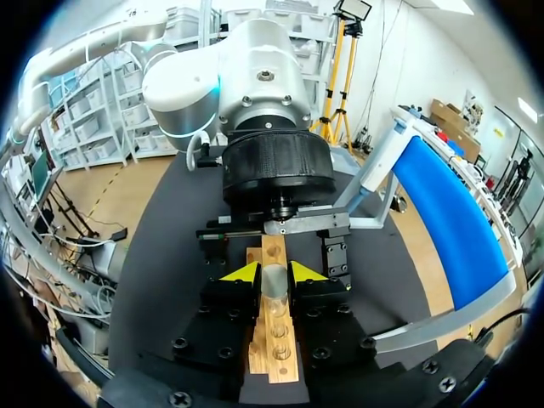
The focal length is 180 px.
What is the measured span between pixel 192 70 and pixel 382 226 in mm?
502

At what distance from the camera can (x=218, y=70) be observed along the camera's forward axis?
0.165 m

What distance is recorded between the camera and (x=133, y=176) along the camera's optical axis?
65.96 inches

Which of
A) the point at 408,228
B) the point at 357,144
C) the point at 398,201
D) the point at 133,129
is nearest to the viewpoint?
the point at 408,228

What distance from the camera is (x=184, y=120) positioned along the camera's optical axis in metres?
0.200

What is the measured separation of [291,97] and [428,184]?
191 mm

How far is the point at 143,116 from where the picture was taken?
1.511 metres

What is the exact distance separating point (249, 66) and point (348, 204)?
0.857ft

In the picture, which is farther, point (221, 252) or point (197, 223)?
point (197, 223)

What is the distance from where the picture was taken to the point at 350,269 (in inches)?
12.87

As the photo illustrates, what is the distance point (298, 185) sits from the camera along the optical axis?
0.265 ft

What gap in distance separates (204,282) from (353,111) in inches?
99.67

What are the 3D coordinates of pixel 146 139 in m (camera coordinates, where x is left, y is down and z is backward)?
(1.590, -0.721, -1.707)

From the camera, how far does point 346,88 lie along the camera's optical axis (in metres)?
1.524

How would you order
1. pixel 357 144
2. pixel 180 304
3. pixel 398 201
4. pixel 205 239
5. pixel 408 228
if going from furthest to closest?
1. pixel 357 144
2. pixel 398 201
3. pixel 408 228
4. pixel 180 304
5. pixel 205 239

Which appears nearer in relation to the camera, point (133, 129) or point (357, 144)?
point (133, 129)

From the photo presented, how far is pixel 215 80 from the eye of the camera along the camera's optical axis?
172 millimetres

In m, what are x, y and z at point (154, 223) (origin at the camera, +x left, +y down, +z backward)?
(0.308, 0.063, -0.378)

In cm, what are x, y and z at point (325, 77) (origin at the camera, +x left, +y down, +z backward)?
(-46.1, -112.5, -135.6)

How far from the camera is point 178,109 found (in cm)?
17.6

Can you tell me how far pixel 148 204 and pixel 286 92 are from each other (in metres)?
0.481

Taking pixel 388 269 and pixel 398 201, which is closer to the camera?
pixel 388 269

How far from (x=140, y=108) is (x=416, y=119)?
2.308 m
